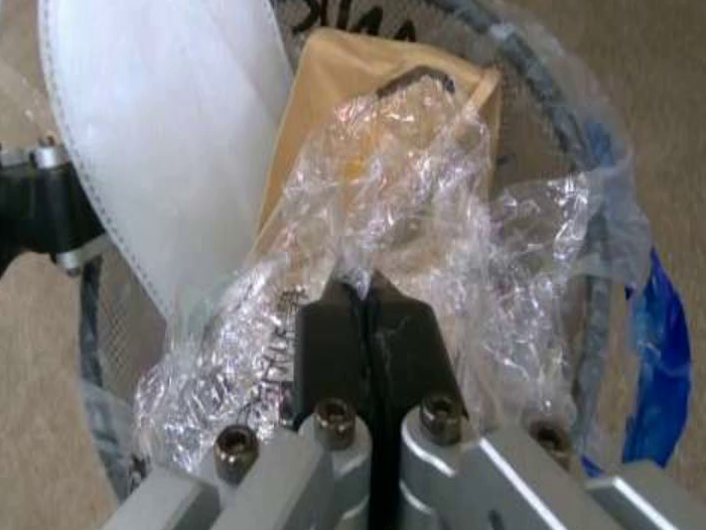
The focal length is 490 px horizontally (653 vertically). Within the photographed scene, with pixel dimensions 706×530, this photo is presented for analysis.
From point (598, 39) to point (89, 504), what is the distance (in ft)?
2.599

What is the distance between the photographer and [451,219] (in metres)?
0.157

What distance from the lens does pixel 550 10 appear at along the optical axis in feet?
2.443

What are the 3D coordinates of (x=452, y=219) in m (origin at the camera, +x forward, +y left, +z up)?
(0.157, -0.031, 0.011)

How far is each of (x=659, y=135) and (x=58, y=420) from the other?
79.0cm

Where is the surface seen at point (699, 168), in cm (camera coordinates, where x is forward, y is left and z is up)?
(59.4, -39.1, 8.1)

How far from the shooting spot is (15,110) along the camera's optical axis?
906 millimetres

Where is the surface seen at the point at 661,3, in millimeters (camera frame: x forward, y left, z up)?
(711, -414, 264)

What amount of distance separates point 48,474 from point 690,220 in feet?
2.548

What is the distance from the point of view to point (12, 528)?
546mm

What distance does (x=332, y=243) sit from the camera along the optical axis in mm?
151

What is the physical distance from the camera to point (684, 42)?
67.6 cm

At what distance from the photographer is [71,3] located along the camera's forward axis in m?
0.183

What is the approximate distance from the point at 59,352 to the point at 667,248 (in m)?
0.756

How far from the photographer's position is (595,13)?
0.727 m

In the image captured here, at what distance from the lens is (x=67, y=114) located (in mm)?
187
